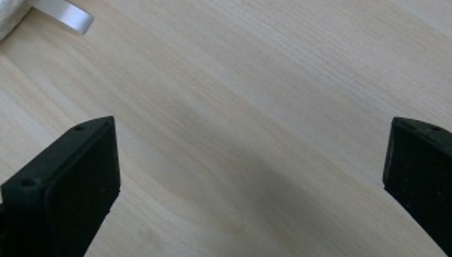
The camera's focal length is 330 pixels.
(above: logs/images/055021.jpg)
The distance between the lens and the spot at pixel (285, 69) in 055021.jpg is 15 cm.
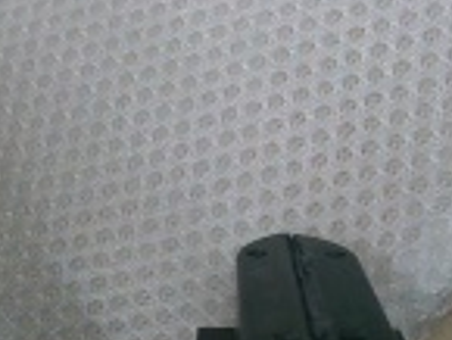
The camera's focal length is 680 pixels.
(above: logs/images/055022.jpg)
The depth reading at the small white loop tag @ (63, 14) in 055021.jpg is 16 cm.
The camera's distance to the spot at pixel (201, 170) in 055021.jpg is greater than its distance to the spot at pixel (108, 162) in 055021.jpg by 7 cm.
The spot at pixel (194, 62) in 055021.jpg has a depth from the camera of 16 cm.
